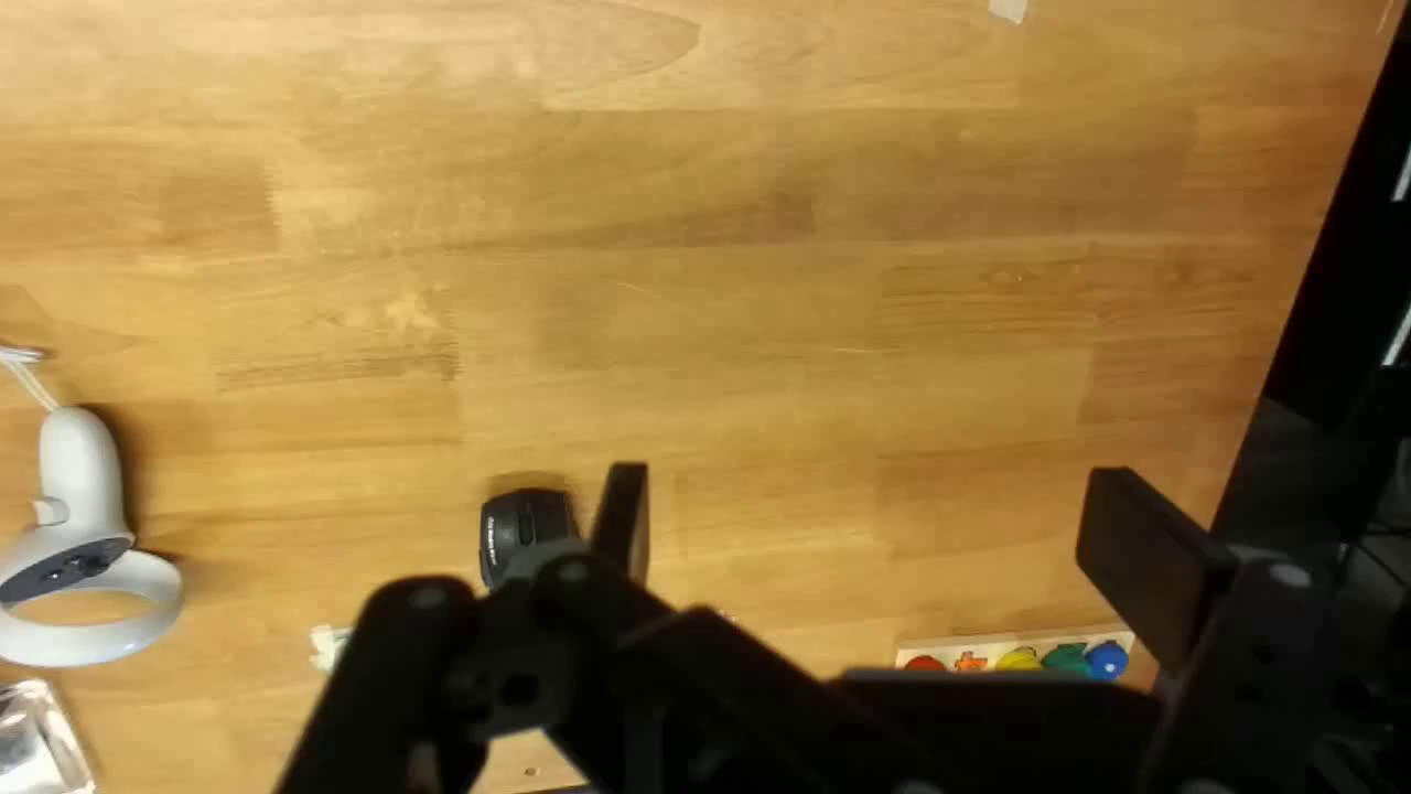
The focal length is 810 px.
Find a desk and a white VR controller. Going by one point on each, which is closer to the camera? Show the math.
Desk: at (717, 331), depth: about 50.0 cm
White VR controller: at (82, 496), depth: about 44.6 cm
Depths: 44.6 < 50.0
Closer to the camera: white VR controller
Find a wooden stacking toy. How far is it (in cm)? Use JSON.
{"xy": [948, 651], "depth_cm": 65.2}
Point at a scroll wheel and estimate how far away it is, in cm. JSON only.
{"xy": [525, 529], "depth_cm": 51.1}
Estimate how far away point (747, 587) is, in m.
0.597
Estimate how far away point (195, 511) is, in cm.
49.7
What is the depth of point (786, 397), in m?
0.530
